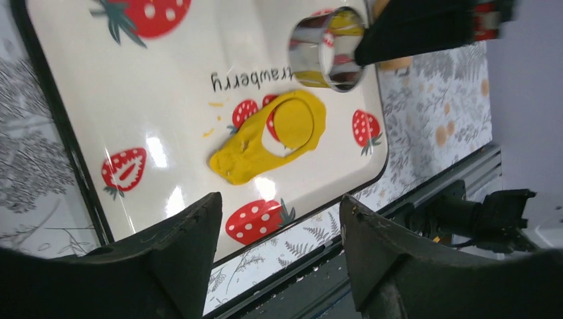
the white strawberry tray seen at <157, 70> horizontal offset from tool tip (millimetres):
104 left
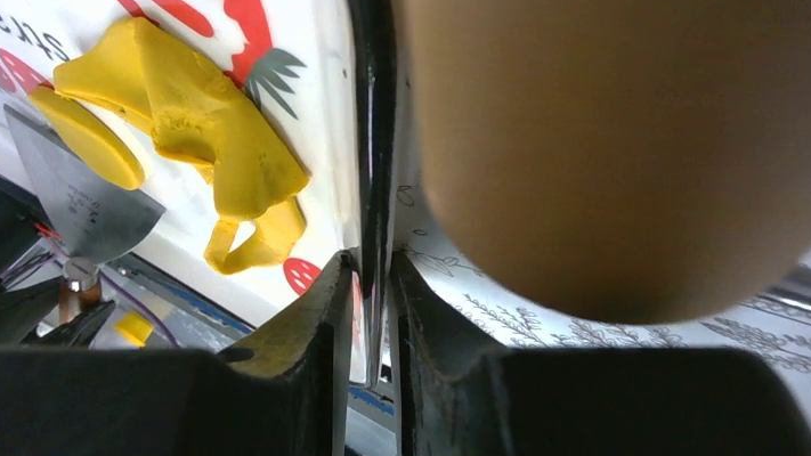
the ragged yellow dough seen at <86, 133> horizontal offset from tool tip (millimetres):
104 left
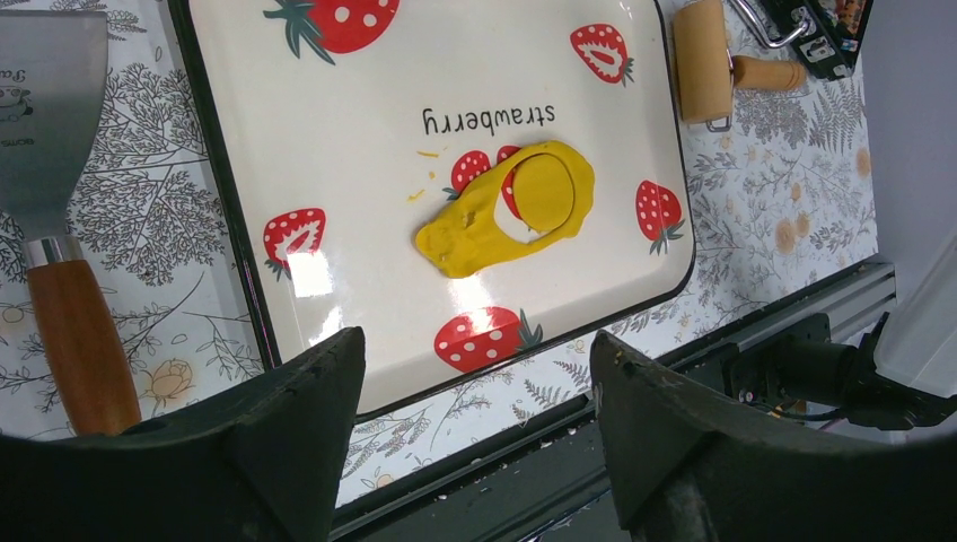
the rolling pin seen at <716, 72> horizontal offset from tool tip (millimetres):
200 right
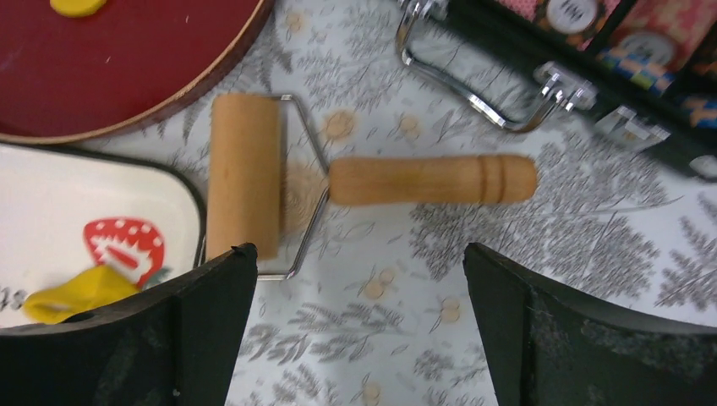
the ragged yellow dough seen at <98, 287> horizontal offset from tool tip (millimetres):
164 left
